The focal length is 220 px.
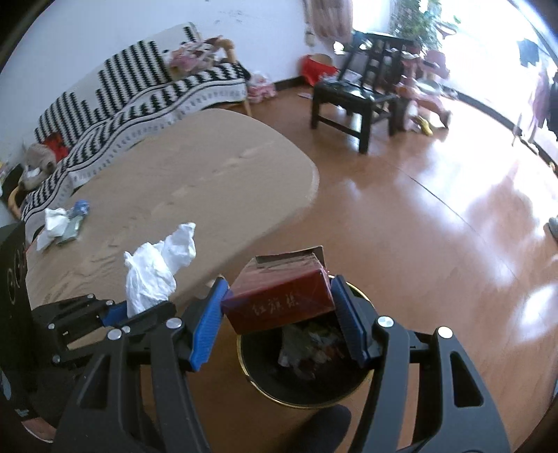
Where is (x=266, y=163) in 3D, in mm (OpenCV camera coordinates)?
(-19, -92, 294)

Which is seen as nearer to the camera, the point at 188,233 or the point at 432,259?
the point at 188,233

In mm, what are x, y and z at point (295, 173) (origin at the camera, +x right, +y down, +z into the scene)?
(21, -71, 271)

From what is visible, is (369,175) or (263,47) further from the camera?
(263,47)

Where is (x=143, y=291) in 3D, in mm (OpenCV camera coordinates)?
(-101, 46, 130)

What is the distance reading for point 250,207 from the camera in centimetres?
24.5

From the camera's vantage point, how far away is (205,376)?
0.492m

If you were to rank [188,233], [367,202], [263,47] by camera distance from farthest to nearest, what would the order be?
[263,47] → [367,202] → [188,233]

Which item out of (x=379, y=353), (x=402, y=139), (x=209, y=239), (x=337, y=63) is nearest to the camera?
(x=379, y=353)

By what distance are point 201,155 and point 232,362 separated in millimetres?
542

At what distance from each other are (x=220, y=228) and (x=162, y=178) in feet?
0.621

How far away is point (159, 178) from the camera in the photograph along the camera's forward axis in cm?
32.9

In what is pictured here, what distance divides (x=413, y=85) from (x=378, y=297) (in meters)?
1.221

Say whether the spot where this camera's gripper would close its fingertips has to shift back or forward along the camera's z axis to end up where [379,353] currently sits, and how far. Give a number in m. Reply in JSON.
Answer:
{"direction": "back", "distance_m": 0.068}

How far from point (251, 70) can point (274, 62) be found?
25.5cm

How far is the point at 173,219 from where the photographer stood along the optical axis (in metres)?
0.256

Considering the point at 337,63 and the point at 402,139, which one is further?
the point at 337,63

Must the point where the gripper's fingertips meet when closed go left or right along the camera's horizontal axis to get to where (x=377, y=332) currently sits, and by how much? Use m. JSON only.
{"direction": "right", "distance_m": 0.037}

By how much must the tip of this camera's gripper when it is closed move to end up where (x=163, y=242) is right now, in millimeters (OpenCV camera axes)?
(-99, -25, 32)

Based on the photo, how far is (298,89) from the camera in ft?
5.815

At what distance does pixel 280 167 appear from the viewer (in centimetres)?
28.4

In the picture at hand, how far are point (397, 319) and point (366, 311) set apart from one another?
0.574 meters

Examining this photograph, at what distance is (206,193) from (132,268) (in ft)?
0.537

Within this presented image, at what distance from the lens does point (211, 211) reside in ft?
0.829

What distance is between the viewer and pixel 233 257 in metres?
0.213

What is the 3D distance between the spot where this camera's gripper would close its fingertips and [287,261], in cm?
1.8

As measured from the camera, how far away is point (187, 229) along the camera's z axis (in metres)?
0.161
